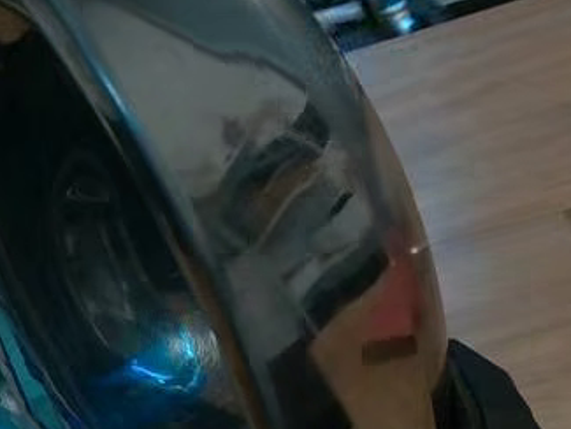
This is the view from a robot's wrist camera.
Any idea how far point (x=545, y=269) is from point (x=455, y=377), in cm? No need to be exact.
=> Best guess: 19 centimeters.
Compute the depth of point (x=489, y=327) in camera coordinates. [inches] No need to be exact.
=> Somewhere near 9 inches.
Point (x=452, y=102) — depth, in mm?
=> I'd estimate 446 millimeters.
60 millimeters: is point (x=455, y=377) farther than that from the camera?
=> Yes
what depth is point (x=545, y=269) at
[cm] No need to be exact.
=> Maybe 26 centimeters.
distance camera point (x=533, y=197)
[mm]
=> Point (x=533, y=197) sits about 306 millimeters away.
